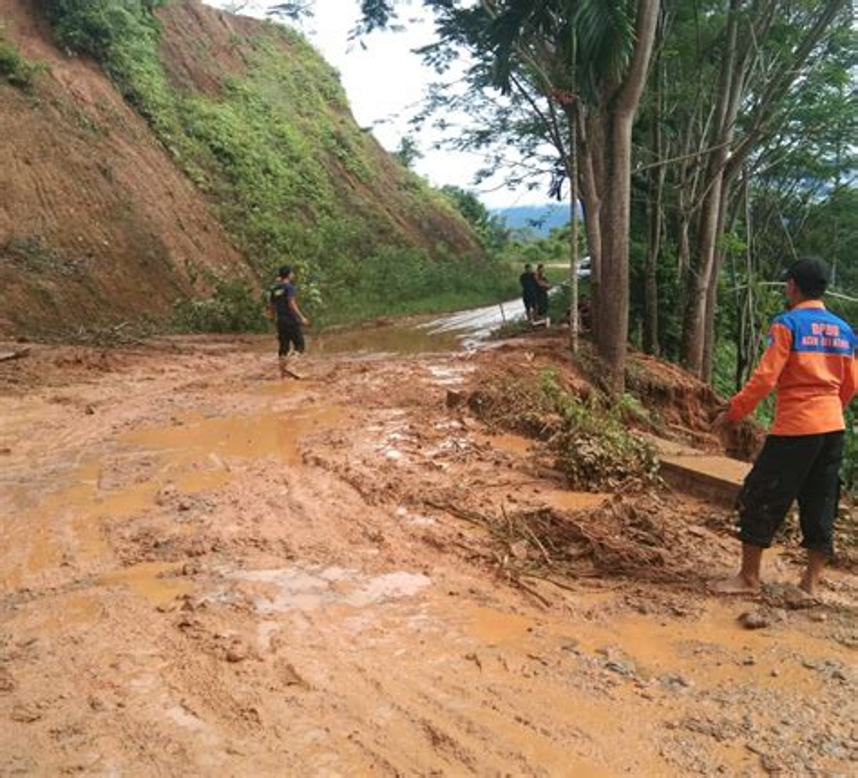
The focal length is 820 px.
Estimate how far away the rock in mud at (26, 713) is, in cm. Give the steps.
Edge pixels: (10, 711), (42, 714)
True span ≈ 12.3 cm
Span in pixels = √((42 - 10)² + (714 - 711)²) = 32 px
Distance = focal length × true span / span in pixels = 820 × 12.3 / 32 = 315.2 cm
